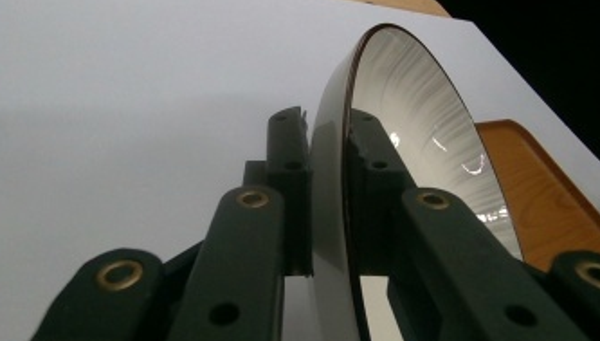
### Give the depth of the point at (191, 27) relative to the camera. In inches, please. Return JSON.
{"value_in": 12.6}

### Compared with the plate at (424, 127), is the tray at (545, 197) farther from the camera? Return JSON.
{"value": true}

### What distance separates the point at (90, 230) from the camera (inches)? Return JSON.
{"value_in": 7.7}

### Work out how far the point at (427, 291) is from the camera's viewpoint. In inches, please. Return JSON.
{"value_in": 2.7}

### Is the distance from the camera to the point at (325, 65) greater than the distance to the point at (139, 24)? Return JSON.
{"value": true}

### Which one is more in the foreground, the point at (566, 228) or the point at (193, 201)? Return JSON.
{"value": "point at (193, 201)"}

### how far is the tray at (545, 197) from the point at (139, 24) in real life
In inches, please. Return JSON.
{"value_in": 17.8}

### Measure the straight-line distance from the point at (191, 27) to the plate at (424, 127). In inches, please. Return JSON.
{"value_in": 8.7}

